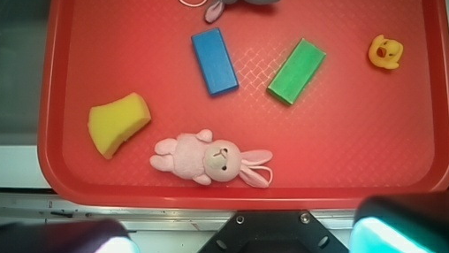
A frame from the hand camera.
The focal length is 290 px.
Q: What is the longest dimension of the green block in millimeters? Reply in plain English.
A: close to 62 millimeters
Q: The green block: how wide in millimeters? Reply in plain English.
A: 28 millimeters or so.
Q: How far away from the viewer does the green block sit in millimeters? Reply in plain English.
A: Somewhere near 283 millimeters.
